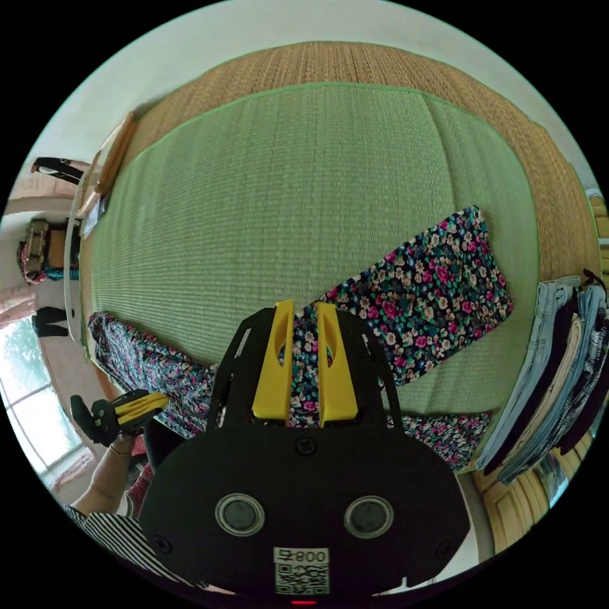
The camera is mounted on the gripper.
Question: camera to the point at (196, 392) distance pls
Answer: Approximately 20.4 centimeters.

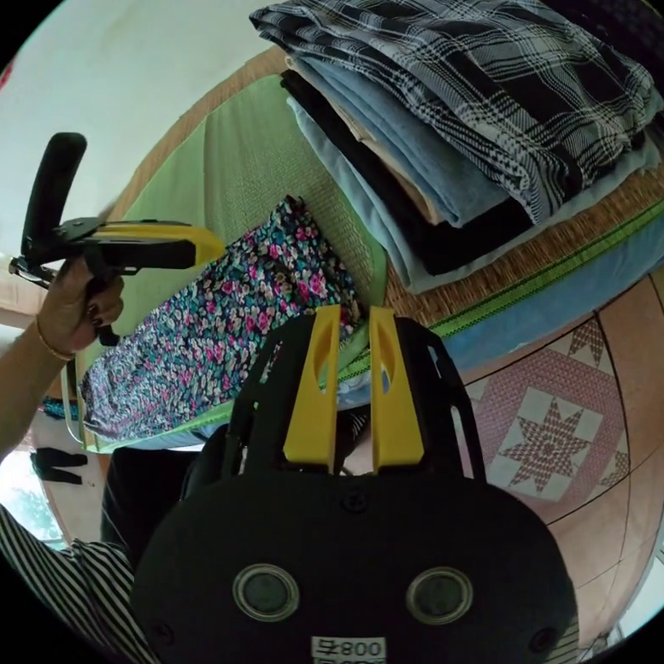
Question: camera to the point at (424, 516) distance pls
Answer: Approximately 4.2 centimeters.

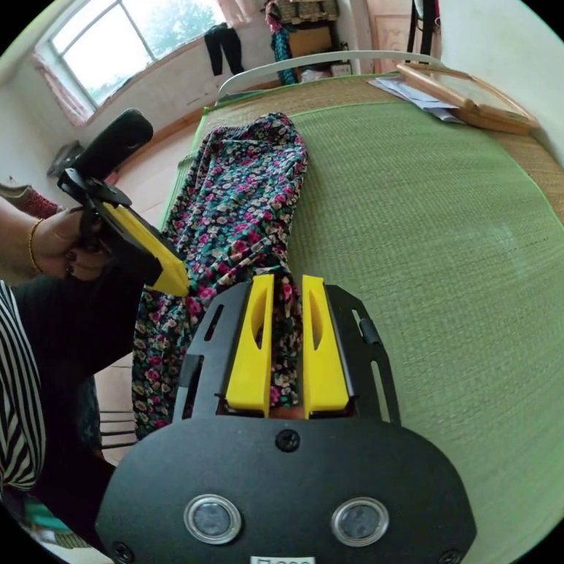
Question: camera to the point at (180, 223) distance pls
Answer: Approximately 23.6 centimeters.

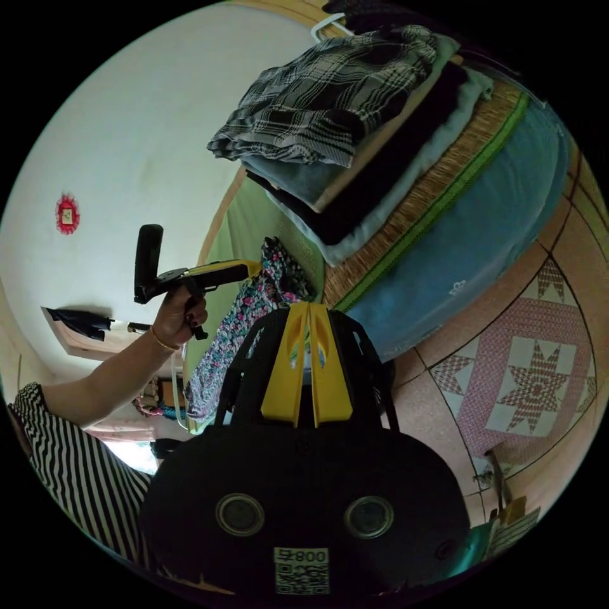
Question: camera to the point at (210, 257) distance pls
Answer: Approximately 60.8 centimeters.

